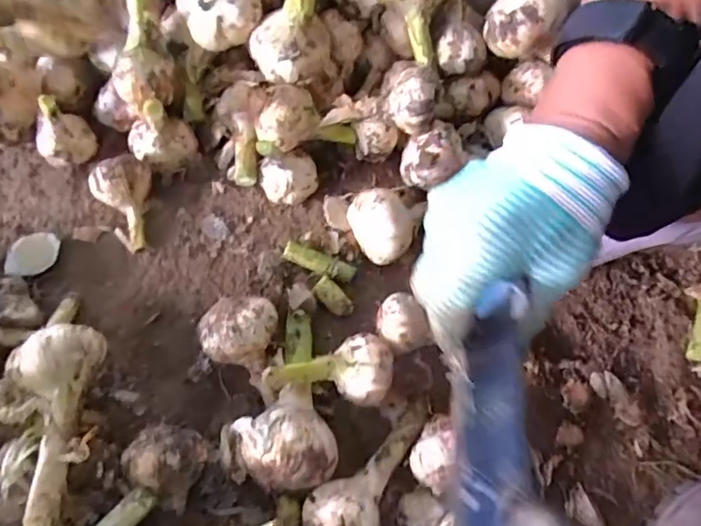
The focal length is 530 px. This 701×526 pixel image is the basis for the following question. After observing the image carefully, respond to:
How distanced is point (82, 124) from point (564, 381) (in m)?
0.444

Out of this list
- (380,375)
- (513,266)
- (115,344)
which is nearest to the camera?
(513,266)

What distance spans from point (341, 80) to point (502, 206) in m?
0.274

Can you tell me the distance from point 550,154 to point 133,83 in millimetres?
307

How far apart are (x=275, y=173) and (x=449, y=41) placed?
0.571 ft

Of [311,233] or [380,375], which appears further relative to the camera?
[311,233]

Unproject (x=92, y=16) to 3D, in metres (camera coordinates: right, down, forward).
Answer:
(-0.204, -0.195, 0.424)

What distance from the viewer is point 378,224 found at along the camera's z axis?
405mm

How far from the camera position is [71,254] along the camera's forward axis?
0.433 metres

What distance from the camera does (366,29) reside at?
0.467m

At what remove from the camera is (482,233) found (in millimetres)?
224

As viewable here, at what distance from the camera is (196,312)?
0.426 metres

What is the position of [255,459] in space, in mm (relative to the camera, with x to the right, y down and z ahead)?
(-60, 125, 341)

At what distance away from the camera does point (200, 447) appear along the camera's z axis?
35.6 cm

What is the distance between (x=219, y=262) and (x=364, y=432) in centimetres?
17.8

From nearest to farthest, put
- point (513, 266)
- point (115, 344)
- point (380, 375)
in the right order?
1. point (513, 266)
2. point (380, 375)
3. point (115, 344)

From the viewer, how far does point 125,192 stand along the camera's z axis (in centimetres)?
42.2

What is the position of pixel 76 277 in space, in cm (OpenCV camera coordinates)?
(-21.9, 1.1, 42.6)

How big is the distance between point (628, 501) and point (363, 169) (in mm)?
326

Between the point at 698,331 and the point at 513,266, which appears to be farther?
the point at 698,331

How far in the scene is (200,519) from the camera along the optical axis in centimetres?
36.3

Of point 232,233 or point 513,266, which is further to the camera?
point 232,233

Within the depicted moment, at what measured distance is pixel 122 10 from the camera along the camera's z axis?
0.432 m
